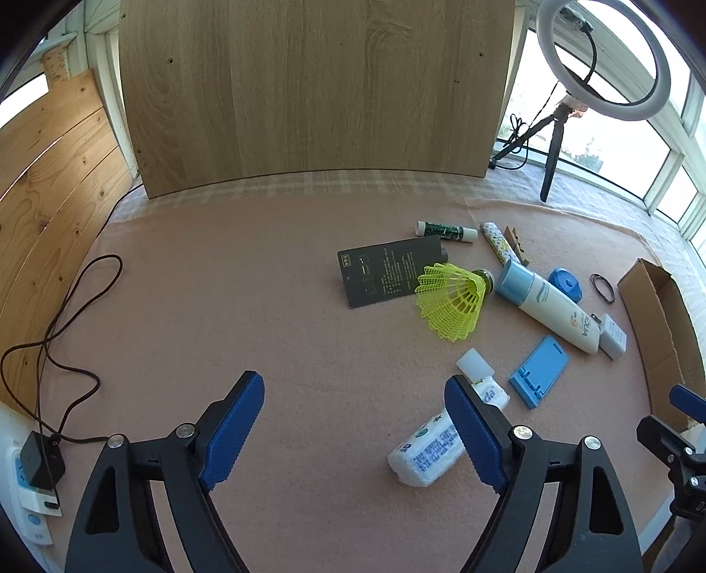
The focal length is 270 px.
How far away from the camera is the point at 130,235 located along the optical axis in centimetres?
27.3

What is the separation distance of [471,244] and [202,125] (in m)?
0.373

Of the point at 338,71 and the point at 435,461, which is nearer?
the point at 435,461

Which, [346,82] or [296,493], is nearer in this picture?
[296,493]

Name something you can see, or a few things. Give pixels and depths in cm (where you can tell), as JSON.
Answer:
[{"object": "ring light", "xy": [605, 61]}, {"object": "white tissue pack", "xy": [435, 445], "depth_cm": 12.6}, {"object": "cable", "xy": [73, 314]}, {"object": "wooden board", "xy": [308, 88], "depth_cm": 25.7}]

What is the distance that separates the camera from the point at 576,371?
0.666ft

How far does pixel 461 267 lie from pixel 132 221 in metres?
0.444

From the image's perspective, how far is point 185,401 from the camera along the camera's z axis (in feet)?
0.576

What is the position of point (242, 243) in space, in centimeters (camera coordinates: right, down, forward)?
(-11.8, -6.3, 26.8)

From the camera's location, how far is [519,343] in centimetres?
21.9

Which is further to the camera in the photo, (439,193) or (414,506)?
(439,193)

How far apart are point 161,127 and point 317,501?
451 millimetres

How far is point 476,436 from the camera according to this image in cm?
7.8

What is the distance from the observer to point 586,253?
0.997ft

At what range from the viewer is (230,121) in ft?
0.884

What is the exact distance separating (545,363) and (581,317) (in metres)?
0.071

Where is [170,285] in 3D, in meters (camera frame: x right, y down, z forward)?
(-0.187, -0.018, 0.234)

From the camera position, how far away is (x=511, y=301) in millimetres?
244
